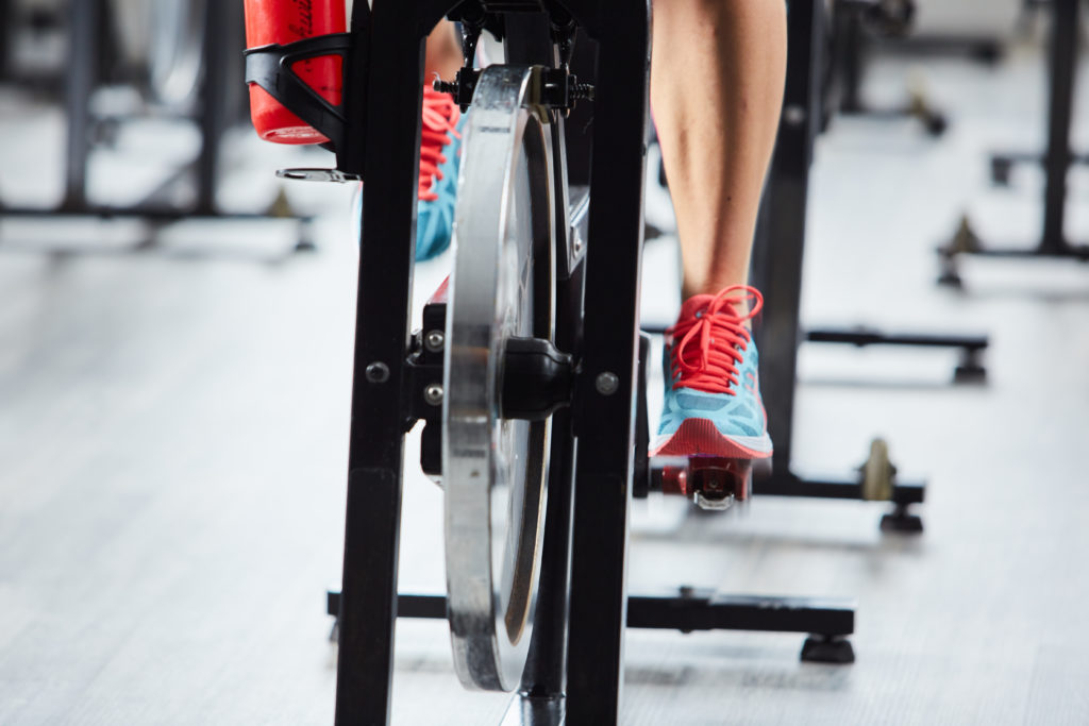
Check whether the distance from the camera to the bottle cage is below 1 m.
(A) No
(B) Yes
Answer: (A)
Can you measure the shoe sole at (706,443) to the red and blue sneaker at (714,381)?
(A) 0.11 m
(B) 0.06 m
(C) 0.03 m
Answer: (B)
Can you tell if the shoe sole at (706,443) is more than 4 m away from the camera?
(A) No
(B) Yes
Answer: (A)
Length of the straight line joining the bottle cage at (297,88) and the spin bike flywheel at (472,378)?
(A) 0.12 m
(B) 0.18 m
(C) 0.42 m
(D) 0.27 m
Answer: (D)
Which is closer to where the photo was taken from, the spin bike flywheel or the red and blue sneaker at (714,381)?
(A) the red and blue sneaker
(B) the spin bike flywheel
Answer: (B)
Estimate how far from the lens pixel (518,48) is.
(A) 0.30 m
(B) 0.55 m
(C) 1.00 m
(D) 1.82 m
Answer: (D)
